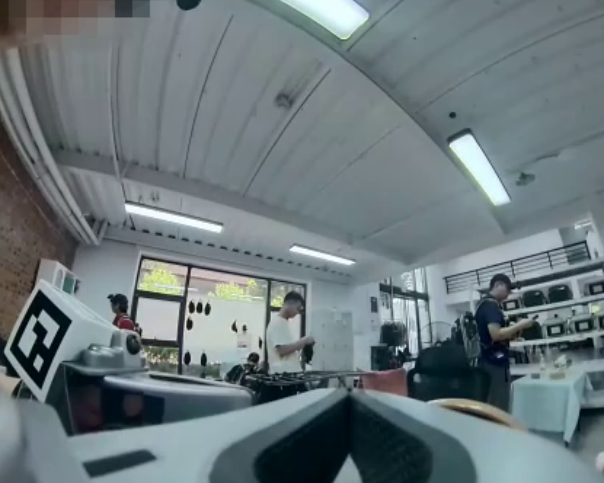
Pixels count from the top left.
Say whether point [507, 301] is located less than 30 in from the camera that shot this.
Nope
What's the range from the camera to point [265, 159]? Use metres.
2.192
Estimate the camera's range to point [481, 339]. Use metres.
1.298
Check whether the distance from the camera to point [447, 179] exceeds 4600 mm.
Nope
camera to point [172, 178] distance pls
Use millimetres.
2409
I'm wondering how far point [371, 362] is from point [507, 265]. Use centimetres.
567.1
